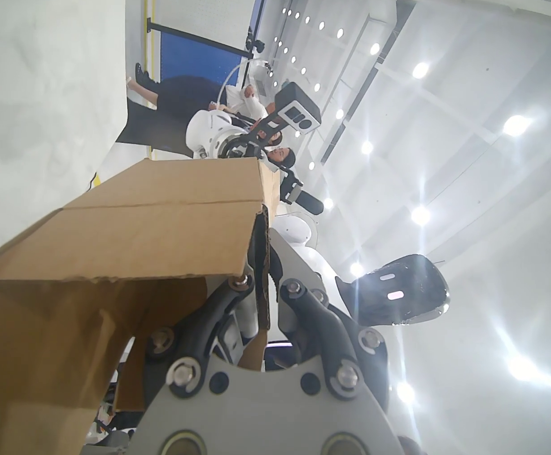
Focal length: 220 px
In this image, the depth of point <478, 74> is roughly 293 cm.
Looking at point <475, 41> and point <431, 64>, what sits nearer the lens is point <475, 41>.
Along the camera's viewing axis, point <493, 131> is 296 cm out.
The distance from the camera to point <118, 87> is 51 cm.
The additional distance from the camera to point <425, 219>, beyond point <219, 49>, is 144 cm.
